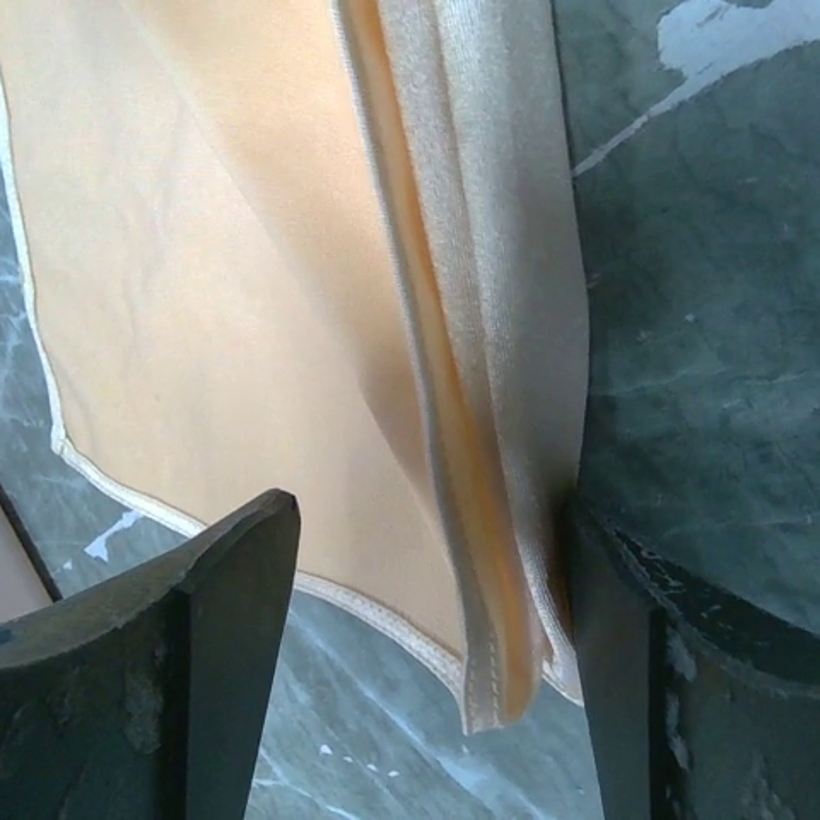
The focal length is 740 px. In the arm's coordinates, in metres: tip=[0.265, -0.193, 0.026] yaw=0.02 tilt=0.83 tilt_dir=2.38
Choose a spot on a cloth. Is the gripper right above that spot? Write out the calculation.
Cloth: pixel (287, 175)
Going straight down, the gripper lands at: (433, 498)
Offset right in the image: about -0.054 m
Offset up in the image: about 0.061 m
Image right, in the arm's axes = (cos(yaw), sin(yaw)) = (cos(0.02), sin(0.02)) = (1.000, 0.020)
Image up, in the arm's axes = (-sin(yaw), cos(yaw)) = (-0.020, 1.000)
Move = offset right * image right + offset up * image up = -0.054 * (1.000, 0.020) + 0.061 * (-0.020, 1.000) = (-0.055, 0.060) m
Goal = tip + move = (0.265, -0.193) + (-0.055, 0.060) = (0.210, -0.133) m
Length of the move = sqrt((-0.055)^2 + 0.060^2) = 0.081 m
Lined up (within 0.02 m)? 0.081 >= 0.02, so no
